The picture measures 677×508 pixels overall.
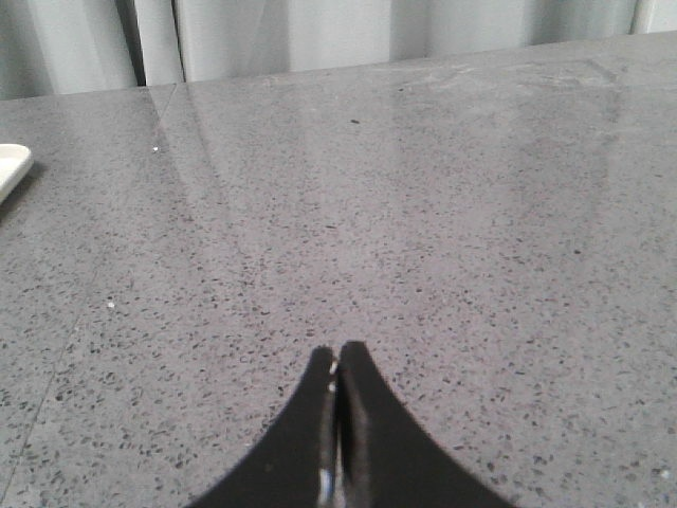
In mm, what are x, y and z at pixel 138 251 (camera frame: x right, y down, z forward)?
(-106, 5, 281)

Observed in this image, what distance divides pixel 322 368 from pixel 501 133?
0.334 m

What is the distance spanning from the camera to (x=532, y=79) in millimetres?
502

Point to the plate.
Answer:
[12, 163]

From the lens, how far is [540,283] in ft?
0.773

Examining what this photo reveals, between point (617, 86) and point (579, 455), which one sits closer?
point (579, 455)

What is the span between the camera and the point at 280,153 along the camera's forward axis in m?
0.386

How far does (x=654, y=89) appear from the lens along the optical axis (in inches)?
17.88

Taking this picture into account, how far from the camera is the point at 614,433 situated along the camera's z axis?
167 mm

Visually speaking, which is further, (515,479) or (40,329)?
(40,329)

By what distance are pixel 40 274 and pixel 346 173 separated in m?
0.188

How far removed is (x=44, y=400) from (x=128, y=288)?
0.068 metres

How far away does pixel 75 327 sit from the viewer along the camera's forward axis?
229 millimetres

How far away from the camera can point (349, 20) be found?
59.1 centimetres

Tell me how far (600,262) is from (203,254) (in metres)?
0.195

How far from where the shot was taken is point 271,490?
6.4 centimetres

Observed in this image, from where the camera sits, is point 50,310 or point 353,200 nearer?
point 50,310

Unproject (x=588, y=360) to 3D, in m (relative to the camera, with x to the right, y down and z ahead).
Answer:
(0.094, 0.044, 0.194)
